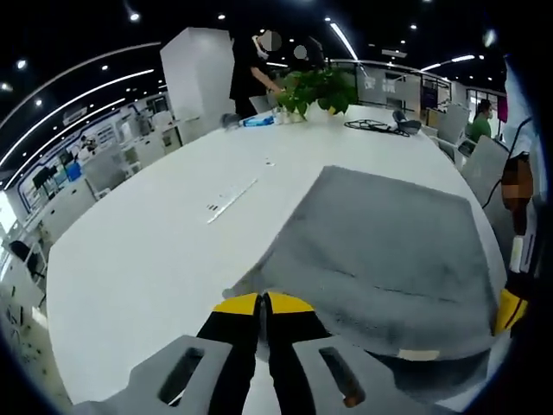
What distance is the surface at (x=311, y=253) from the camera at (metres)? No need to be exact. Approx. 0.21 metres
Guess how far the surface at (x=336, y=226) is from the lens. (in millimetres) Approx. 241 millimetres
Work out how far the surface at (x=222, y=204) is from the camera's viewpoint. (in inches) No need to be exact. Approx. 13 inches
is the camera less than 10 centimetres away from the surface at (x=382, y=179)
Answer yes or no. No
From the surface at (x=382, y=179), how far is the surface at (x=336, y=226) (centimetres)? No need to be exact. Approx. 19 centimetres
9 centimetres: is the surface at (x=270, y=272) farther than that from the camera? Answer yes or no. Yes
